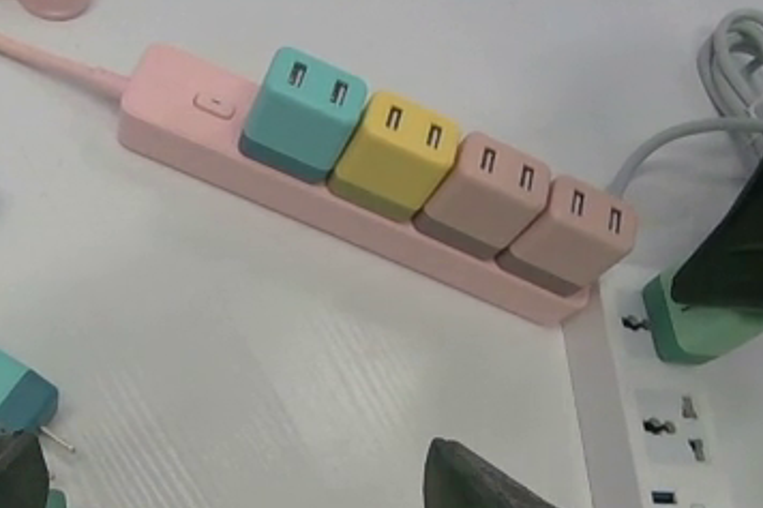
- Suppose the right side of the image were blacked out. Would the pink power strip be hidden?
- no
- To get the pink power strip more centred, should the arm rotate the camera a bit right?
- no
